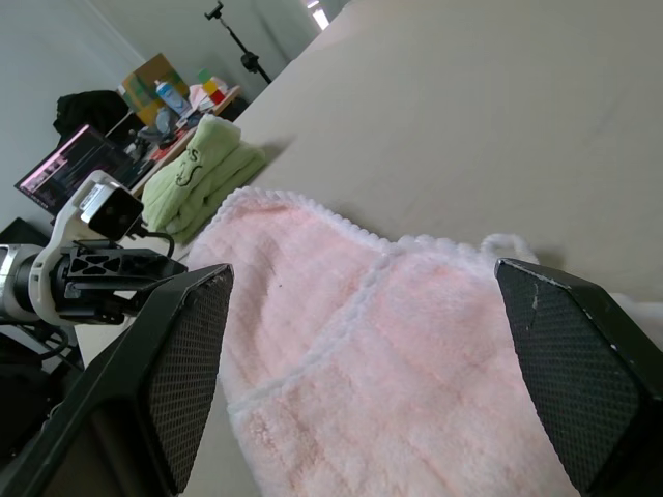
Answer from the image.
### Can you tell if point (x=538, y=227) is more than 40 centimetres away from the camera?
No.

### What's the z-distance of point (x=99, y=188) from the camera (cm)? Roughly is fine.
Around 30 centimetres.

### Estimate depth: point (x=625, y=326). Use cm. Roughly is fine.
Around 7 centimetres.

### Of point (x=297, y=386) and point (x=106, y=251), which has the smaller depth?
Point (x=297, y=386).

